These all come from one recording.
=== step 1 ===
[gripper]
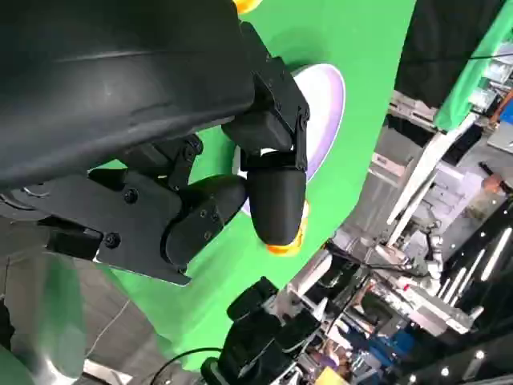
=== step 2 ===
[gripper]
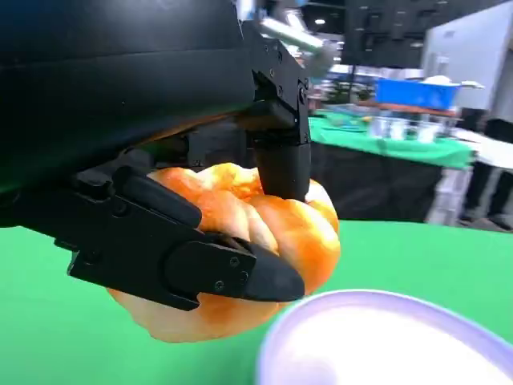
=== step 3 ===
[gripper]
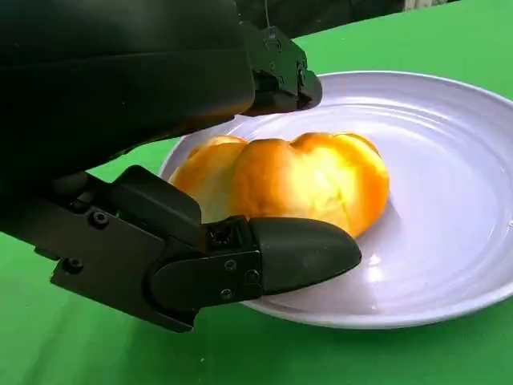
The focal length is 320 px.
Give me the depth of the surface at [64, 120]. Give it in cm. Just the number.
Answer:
5.7
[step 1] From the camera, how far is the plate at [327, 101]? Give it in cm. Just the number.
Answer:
40.2
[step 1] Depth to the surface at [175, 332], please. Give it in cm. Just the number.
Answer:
45.5
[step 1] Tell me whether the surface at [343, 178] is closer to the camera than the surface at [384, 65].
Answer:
no
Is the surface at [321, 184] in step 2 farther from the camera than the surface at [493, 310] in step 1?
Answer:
no
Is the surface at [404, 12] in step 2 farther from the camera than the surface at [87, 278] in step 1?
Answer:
yes
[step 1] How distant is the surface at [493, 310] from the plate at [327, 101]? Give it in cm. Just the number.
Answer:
479.4
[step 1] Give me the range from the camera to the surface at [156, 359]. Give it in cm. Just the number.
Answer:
198.8
